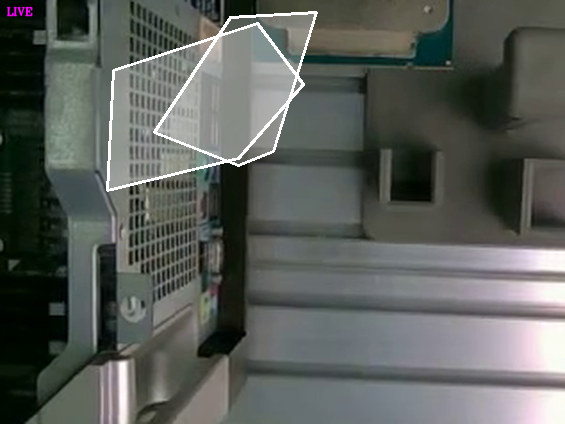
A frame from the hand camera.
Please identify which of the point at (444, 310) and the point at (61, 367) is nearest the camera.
The point at (61, 367).
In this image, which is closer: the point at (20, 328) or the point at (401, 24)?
The point at (401, 24).
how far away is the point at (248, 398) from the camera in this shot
16.0 inches.
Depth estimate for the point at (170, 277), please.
12.1 inches.
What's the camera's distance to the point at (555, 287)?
14.8 inches.
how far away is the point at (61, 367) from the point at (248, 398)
6.7 inches.
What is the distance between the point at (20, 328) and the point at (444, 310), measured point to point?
9.0 inches.
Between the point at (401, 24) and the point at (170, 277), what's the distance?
7.2 inches.
